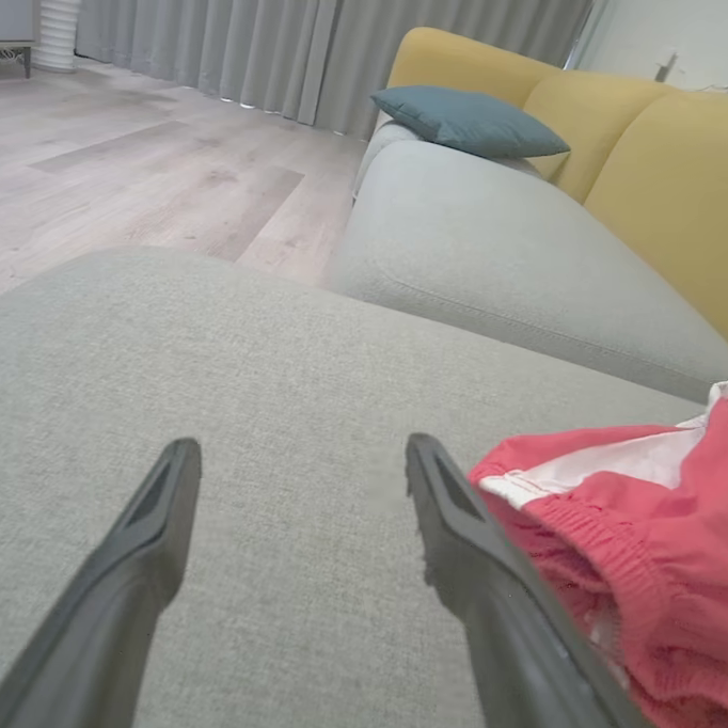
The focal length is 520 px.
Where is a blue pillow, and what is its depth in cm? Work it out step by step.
Position in the image: (468, 121)
Edges: (374, 95), (568, 148)
Size in pixels = sqrt((568 - 374)^2 + (148 - 95)^2) = 201 px
Actual size: about 64.4 cm
Depth = focal length * actual size / size in pixels = 520 * 64.4 / 201 = 166.6 cm
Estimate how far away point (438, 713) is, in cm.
18.2
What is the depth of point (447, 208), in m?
0.83
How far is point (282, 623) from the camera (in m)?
0.20
